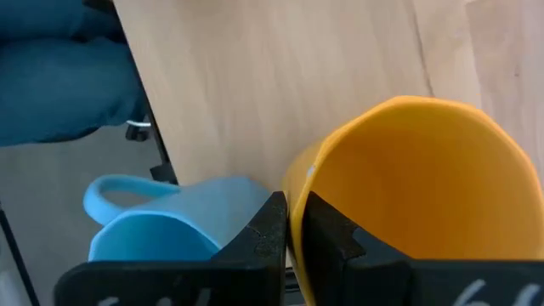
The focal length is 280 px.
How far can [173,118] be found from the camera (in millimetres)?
219

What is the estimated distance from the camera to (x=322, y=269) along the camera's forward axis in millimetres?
78

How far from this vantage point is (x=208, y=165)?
220 mm

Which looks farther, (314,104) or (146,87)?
(146,87)

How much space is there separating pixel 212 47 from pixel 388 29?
204mm

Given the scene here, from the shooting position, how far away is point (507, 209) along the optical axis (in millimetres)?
113

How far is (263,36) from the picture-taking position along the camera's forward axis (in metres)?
0.19

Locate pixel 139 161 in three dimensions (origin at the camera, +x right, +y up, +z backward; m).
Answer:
(-0.569, -0.027, -1.205)

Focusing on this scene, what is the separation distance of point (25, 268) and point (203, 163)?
173.6cm

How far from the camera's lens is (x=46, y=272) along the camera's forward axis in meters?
1.35

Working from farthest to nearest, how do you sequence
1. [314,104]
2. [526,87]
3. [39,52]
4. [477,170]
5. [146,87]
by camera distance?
[39,52], [526,87], [146,87], [314,104], [477,170]

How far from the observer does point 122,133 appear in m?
1.19

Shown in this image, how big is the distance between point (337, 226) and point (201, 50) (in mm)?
175

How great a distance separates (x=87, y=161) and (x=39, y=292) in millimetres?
795

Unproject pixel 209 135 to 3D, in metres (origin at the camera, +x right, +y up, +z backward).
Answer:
(-0.047, 0.015, -0.215)

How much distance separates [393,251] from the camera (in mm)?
63

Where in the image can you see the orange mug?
[408, 170]

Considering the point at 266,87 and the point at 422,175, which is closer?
the point at 422,175
